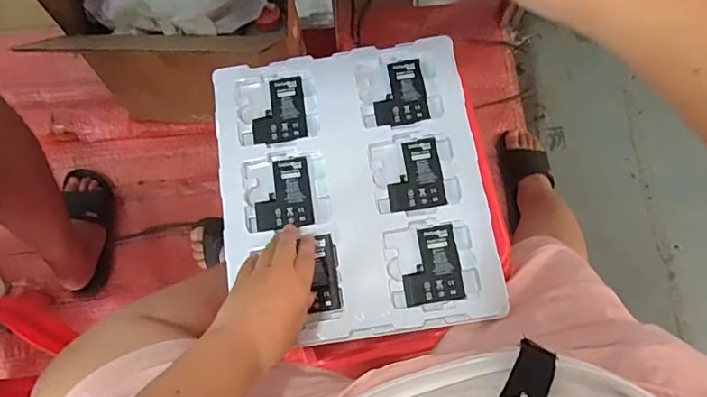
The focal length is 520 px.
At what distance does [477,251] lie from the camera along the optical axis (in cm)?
53.3

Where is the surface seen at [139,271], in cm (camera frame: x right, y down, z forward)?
(-43.6, 14.8, 105.3)

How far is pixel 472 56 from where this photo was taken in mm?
1120

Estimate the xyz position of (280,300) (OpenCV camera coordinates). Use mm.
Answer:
(-61, 86, 435)

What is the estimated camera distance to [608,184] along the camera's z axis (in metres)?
1.07

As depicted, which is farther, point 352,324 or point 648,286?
point 648,286

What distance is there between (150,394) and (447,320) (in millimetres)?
292

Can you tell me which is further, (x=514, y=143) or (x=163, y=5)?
(x=514, y=143)

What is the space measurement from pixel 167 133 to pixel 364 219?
26.96 inches

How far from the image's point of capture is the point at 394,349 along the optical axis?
805 mm

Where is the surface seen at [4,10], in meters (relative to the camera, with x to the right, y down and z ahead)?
(-0.859, -0.463, 1.275)

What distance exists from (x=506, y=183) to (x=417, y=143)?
0.53 metres

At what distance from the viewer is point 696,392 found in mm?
401

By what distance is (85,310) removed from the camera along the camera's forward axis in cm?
100.9

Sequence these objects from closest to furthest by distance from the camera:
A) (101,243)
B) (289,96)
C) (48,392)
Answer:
(48,392), (289,96), (101,243)

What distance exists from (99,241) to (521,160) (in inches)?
33.99

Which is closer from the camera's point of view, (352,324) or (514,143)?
(352,324)

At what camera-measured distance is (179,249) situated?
3.492ft

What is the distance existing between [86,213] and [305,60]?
0.68m

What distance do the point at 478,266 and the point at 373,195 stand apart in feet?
0.43

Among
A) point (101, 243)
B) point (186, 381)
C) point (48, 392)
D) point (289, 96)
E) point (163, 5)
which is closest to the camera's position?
point (186, 381)

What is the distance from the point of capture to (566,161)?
3.628 feet

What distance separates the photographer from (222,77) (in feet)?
1.96
